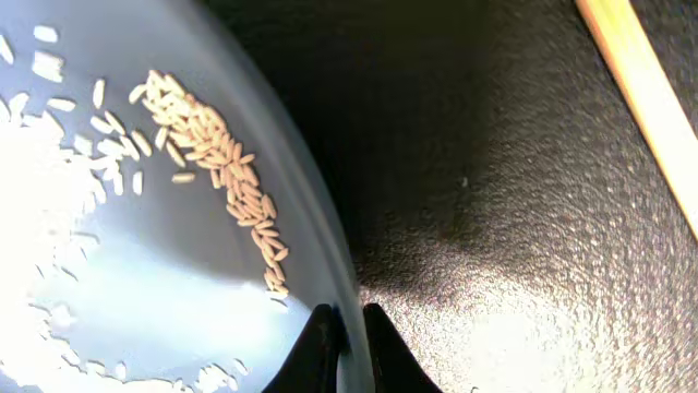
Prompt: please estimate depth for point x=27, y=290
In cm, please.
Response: 12.0 centimeters

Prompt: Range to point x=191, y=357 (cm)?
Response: 12.0 centimeters

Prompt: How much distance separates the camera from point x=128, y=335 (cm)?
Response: 12.1 centimeters

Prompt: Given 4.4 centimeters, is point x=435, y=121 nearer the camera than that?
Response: no

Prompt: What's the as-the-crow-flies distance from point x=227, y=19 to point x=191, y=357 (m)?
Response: 0.108 meters

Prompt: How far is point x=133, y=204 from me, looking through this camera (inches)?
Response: 4.2 inches

